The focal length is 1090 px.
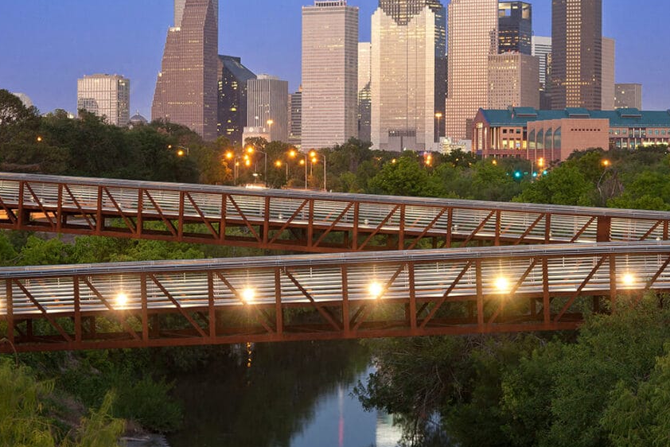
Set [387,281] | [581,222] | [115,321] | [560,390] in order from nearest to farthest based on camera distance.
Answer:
[560,390], [387,281], [115,321], [581,222]

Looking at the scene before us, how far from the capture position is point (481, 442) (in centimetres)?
3245

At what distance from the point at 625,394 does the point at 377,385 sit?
17811mm

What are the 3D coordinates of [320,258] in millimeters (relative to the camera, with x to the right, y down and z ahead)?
(-389, 907, 28780)

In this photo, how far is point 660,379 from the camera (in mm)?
21884

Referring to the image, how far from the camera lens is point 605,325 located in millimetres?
28393

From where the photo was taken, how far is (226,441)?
4509 cm

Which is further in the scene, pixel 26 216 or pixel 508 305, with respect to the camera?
pixel 26 216

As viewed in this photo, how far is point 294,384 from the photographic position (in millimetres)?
54526

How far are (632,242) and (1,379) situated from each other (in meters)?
20.6

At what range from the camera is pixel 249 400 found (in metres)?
51.5

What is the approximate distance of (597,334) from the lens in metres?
28.1

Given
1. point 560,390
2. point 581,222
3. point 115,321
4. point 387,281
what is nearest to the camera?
point 560,390

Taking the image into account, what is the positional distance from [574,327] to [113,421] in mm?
17372

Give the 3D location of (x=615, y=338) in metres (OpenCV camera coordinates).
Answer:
(6.90, 2.82, 27.07)

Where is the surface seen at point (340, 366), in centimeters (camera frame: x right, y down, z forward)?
(31, 757, 5830)

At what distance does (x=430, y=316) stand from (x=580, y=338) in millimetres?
3921

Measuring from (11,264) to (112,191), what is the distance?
8901mm

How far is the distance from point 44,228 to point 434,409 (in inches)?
753

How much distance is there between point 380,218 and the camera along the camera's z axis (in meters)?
51.2

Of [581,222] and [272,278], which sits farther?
[581,222]

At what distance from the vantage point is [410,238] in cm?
5651
